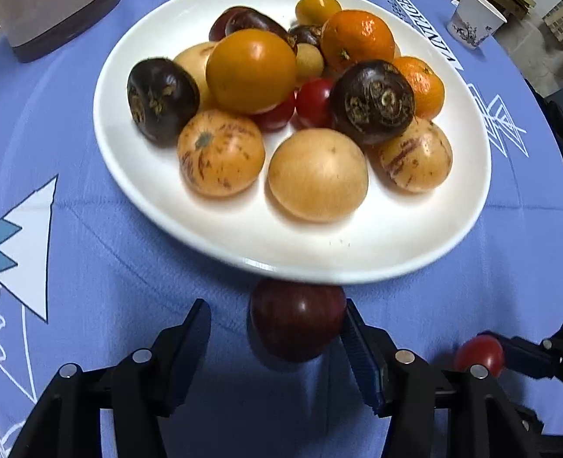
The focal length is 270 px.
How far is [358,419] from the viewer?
0.377 ft

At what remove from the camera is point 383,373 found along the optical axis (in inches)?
2.69

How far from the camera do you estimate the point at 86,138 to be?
0.444 feet

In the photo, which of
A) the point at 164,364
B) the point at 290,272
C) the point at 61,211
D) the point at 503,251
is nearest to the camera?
the point at 164,364

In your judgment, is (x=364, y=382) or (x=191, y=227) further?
(x=191, y=227)

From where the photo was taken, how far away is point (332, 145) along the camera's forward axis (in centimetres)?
10.8

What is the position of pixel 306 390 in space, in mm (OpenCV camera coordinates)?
(13, 81, 117)

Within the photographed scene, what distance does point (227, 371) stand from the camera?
11.5 centimetres

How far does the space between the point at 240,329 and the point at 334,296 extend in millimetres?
51

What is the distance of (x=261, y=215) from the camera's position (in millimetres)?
127

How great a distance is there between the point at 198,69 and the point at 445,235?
14.5 centimetres

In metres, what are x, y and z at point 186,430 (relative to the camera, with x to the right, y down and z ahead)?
(-0.048, 0.102, 0.102)

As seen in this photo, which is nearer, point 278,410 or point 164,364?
point 164,364

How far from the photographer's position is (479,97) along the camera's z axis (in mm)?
208

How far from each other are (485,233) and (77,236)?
27.1 centimetres

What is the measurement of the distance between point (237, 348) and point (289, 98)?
125 mm

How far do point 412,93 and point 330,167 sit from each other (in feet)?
0.191

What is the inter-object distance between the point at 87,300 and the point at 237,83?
0.424 ft

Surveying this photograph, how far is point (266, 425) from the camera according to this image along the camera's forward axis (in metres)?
0.109

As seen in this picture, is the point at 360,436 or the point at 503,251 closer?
the point at 360,436

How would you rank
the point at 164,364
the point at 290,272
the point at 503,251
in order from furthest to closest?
the point at 503,251, the point at 290,272, the point at 164,364

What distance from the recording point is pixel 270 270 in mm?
93

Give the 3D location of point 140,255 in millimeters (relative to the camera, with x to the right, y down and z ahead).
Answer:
(-72, 13, 123)
